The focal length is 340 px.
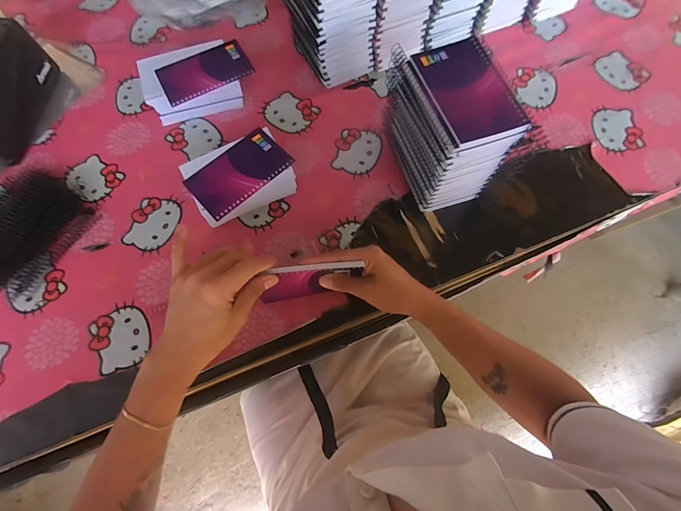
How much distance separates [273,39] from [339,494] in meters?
0.694

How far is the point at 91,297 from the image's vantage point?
454 millimetres

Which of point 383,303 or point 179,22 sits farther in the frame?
point 179,22

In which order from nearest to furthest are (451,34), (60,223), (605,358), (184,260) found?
(184,260) < (60,223) < (451,34) < (605,358)

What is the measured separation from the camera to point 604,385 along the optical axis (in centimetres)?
129.8

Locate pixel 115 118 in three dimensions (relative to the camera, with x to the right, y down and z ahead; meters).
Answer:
(-0.373, -0.228, 0.564)

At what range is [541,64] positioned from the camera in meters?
0.585

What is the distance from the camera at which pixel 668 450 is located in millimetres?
237

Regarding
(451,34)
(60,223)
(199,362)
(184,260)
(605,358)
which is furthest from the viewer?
(605,358)

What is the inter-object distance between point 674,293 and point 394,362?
1.433 m

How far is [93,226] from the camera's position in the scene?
19.40 inches

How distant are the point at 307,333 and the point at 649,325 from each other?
159.7cm

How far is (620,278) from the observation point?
1.429 metres

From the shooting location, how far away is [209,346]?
1.079ft

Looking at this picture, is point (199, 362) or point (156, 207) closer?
point (199, 362)

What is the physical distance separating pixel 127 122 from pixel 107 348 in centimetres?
36.7

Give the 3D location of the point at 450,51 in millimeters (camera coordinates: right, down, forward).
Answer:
(125, -231, 387)

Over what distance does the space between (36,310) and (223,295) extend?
1.066 feet

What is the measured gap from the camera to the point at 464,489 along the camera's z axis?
210 millimetres

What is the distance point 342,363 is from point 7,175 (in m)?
0.610

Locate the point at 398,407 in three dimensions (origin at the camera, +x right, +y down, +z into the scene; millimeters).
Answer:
(91, 238, 532)

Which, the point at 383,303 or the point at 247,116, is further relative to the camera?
the point at 247,116

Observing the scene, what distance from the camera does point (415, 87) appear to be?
38.3 centimetres
